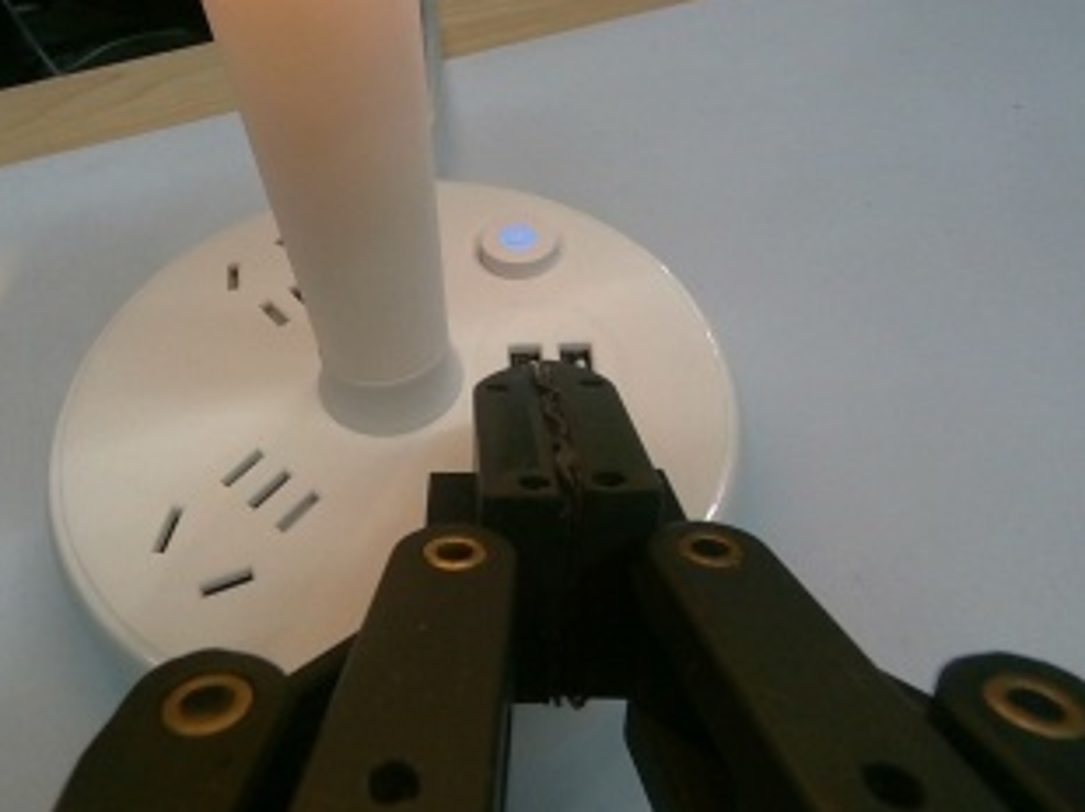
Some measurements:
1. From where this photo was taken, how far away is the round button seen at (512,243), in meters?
about 0.146 m
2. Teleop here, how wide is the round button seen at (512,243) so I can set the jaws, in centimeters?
about 1.5 cm
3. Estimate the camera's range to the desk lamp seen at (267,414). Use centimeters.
about 12.7 cm
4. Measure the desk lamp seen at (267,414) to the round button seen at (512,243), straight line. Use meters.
about 0.057 m
